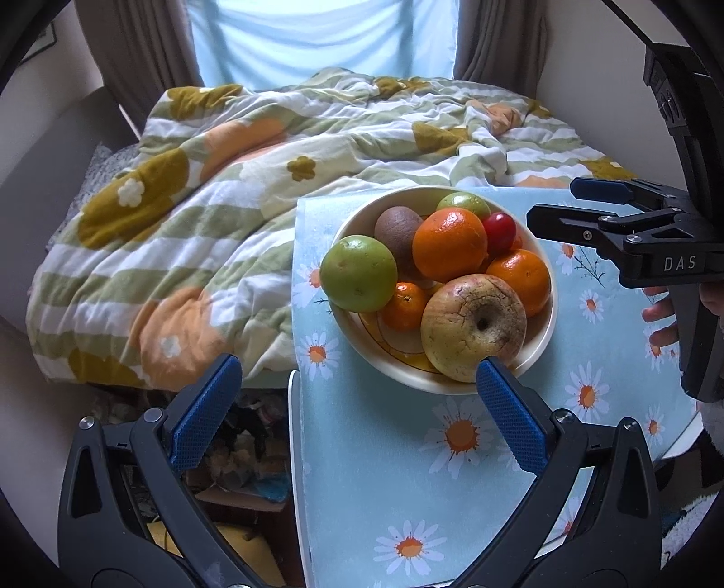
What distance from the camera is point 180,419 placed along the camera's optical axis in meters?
0.062

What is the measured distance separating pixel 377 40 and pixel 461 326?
5.068 feet

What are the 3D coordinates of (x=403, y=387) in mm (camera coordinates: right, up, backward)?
(35, -89, -214)

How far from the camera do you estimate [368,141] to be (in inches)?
26.48

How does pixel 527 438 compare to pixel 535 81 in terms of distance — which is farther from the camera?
pixel 535 81

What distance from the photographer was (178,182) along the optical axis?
0.579 meters

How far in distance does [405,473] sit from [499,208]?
267mm

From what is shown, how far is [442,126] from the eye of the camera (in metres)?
0.793

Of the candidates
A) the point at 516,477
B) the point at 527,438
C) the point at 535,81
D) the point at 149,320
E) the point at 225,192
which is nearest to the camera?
the point at 527,438

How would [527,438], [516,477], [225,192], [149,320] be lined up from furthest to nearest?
[225,192]
[149,320]
[516,477]
[527,438]

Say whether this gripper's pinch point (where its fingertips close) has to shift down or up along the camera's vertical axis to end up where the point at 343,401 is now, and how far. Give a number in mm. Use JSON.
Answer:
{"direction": "down", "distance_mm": 64}

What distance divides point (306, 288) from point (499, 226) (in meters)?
0.188

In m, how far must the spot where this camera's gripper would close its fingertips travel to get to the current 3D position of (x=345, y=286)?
0.070

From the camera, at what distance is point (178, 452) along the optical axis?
5.4 centimetres

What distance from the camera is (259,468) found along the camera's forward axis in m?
0.608

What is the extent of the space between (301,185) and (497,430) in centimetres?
61.8

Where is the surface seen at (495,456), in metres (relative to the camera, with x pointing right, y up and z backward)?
(0.110, -0.146, -0.174)

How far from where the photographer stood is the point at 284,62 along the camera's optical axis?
3.561 feet

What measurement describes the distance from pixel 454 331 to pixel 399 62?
5.252 ft

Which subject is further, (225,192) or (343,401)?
(225,192)

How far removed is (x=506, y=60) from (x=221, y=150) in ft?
4.963

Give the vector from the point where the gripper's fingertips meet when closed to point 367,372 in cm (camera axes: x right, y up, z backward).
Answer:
(0.6, -4.3, -9.1)

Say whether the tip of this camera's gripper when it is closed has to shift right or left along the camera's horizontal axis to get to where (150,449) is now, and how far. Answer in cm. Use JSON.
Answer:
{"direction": "left", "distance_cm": 5.6}

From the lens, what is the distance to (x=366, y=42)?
1.053 m

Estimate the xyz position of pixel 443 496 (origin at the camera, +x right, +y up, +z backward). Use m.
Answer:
(0.064, -0.170, -0.161)

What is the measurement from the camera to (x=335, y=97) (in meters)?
0.802
